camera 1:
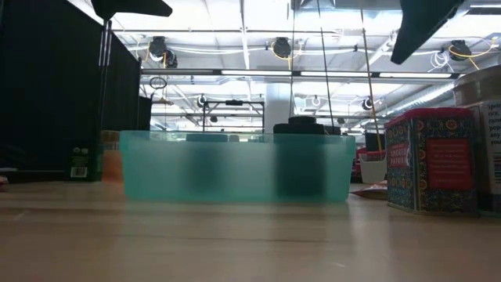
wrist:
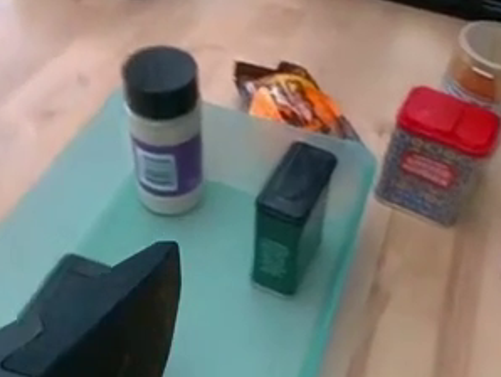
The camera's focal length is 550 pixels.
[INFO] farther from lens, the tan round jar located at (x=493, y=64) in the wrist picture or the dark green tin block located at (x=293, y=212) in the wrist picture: tan round jar
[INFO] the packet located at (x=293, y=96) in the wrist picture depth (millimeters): 461
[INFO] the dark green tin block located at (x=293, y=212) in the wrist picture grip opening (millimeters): 30
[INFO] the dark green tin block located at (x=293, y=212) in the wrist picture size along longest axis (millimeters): 95
